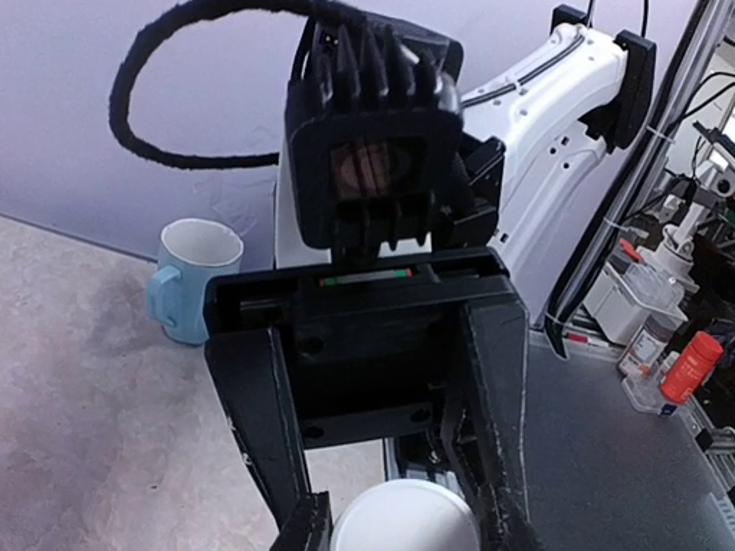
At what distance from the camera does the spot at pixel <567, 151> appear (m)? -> Its depth is about 0.395m.
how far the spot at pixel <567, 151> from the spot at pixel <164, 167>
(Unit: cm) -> Straight line: 48.8cm.
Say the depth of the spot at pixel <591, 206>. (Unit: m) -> Depth: 0.673m.
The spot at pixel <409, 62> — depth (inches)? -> It's 3.6in away.
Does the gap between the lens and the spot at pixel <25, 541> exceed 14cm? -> yes
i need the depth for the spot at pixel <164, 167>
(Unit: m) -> It's roughly 0.618m from the lens.
